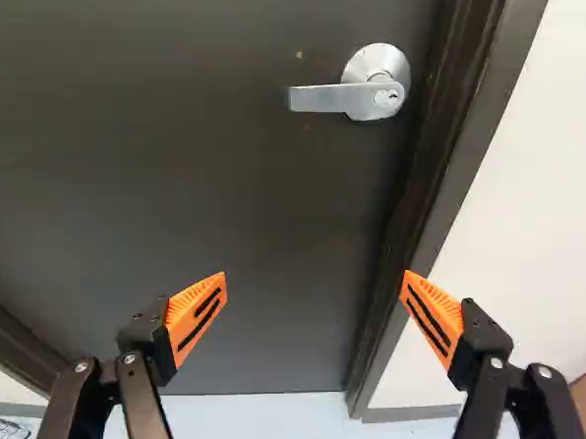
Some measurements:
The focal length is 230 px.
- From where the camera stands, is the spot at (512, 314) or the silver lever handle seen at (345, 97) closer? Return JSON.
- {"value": "silver lever handle seen at (345, 97)"}
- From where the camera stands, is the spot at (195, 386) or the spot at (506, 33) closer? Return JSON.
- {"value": "spot at (506, 33)"}
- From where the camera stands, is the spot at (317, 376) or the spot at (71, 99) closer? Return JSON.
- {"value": "spot at (71, 99)"}
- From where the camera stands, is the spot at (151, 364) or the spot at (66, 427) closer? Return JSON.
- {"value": "spot at (66, 427)"}
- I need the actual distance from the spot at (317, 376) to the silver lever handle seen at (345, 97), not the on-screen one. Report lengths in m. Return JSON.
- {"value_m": 0.840}
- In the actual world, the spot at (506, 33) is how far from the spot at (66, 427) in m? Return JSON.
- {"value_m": 0.366}
